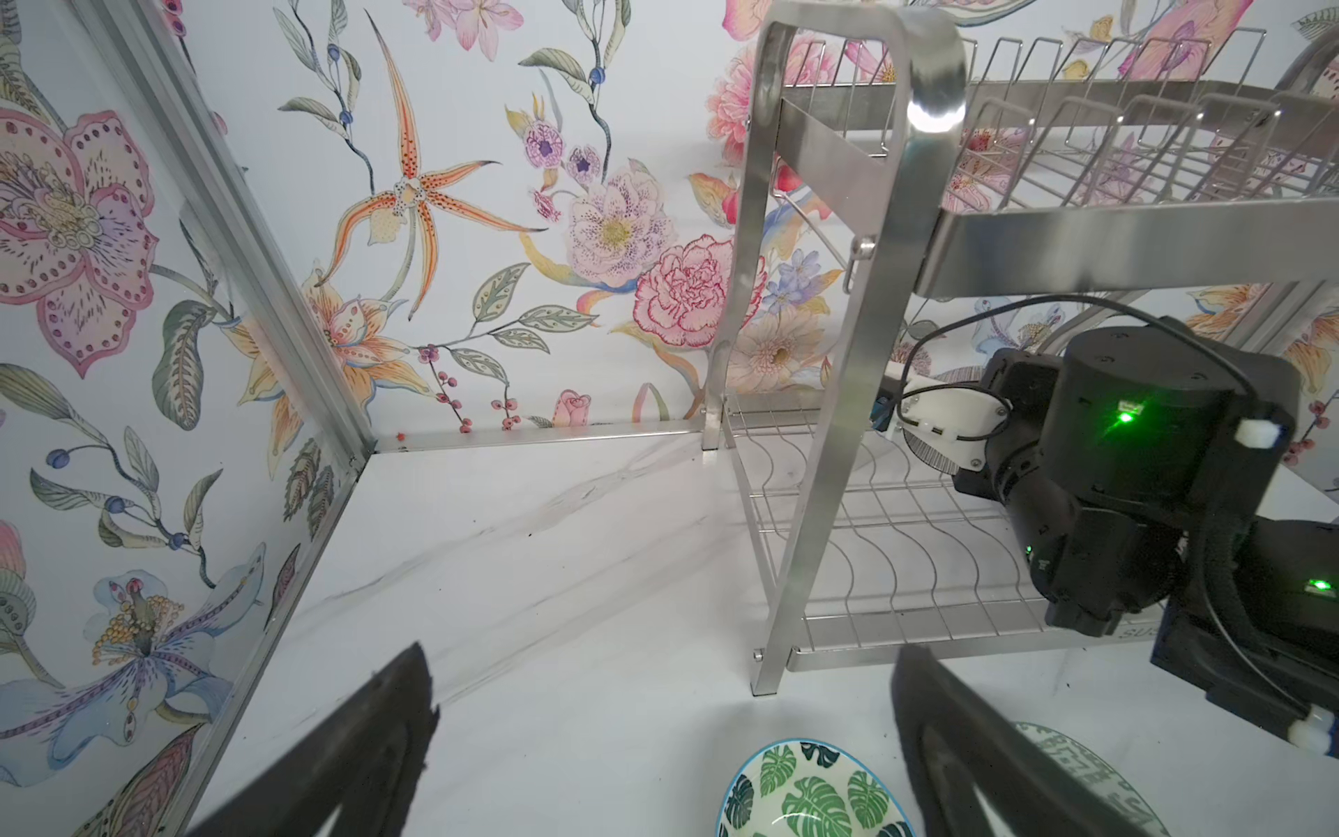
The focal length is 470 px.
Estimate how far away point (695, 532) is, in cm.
49.8
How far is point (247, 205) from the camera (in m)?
0.438
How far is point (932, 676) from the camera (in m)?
0.082
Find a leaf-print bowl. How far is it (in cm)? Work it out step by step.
Position in the image: (802, 792)
Edge pixels: (728, 787), (886, 787)
Span in the image = 886 - 728 = 158 px
Physical span ≈ 9.9 cm
Distance = focal length · physical span / span in the image = 470 · 9.9 / 158 = 29.4 cm
